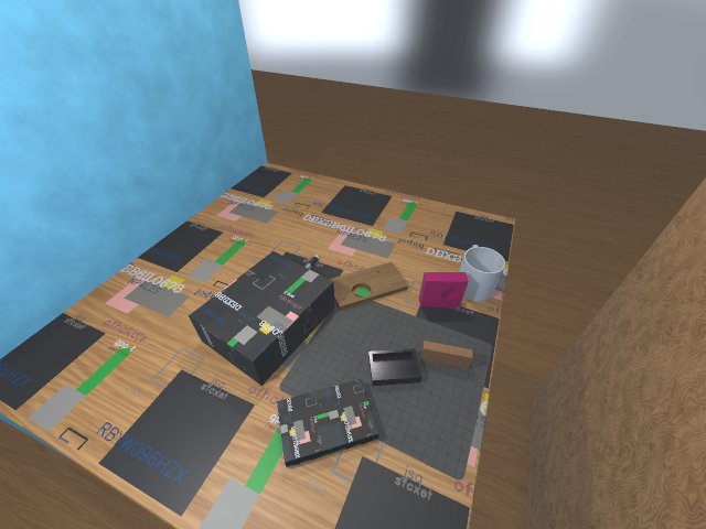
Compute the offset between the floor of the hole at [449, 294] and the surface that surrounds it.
Approximately 0.3 inches

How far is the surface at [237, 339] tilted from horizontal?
Approximately 0°

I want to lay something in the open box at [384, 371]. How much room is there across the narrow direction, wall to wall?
Approximately 1.9 inches

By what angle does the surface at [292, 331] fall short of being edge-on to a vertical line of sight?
Approximately 1°

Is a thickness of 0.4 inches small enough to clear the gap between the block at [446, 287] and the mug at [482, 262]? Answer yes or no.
Yes

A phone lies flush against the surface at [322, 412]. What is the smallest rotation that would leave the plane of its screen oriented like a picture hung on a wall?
Approximately 90°

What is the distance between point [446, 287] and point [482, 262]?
Approximately 5.7 inches

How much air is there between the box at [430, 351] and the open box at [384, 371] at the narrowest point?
Approximately 0.4 inches

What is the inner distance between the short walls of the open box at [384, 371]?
Approximately 3.1 inches

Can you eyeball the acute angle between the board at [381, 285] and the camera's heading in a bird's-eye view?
Approximately 68°

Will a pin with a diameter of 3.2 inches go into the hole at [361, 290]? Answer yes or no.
No

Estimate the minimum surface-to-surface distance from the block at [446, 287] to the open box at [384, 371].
Approximately 4.8 inches

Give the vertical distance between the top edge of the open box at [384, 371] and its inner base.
Approximately 0.6 inches

